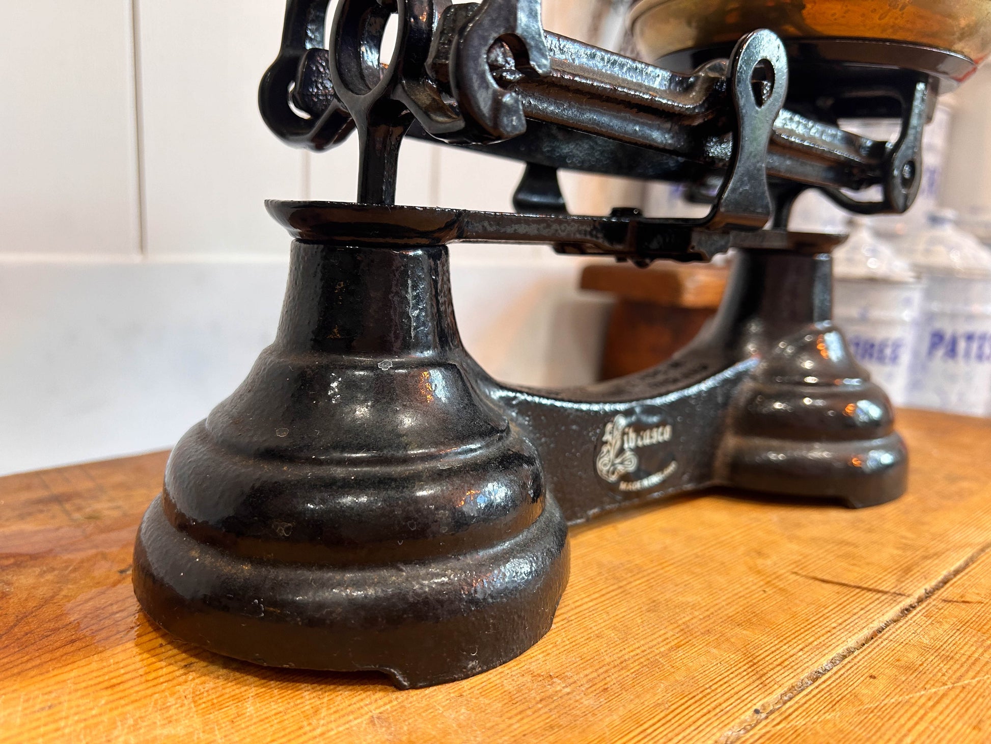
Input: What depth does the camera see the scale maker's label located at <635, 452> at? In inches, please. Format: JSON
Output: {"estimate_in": 17.3}
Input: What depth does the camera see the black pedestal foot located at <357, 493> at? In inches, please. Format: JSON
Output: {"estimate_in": 13.5}
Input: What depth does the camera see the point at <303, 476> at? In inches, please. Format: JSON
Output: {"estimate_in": 13.6}
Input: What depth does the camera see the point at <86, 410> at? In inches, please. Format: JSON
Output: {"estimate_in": 19.5}
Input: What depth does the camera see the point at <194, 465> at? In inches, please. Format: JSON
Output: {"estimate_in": 14.0}
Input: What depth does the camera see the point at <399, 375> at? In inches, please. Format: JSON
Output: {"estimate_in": 14.1}
